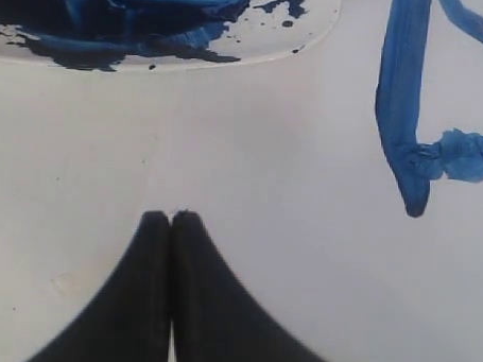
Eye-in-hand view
| jaw tip to the blue stroke at (464,156) distance | 7.9 inches |
